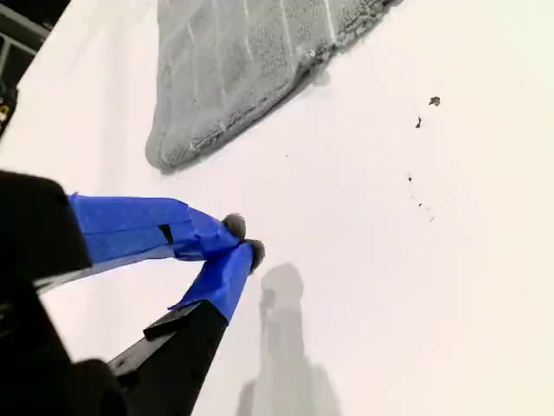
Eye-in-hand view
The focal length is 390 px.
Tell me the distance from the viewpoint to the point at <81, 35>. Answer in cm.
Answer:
Looks like 55.2cm.
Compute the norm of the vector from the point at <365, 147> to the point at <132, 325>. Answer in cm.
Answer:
Close to 16.5cm.
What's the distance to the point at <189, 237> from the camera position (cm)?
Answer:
Its depth is about 10.5cm.
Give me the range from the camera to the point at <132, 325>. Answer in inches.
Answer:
Close to 8.8in.
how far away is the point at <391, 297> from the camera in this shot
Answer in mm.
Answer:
125mm from the camera.
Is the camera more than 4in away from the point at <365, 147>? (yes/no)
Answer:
yes
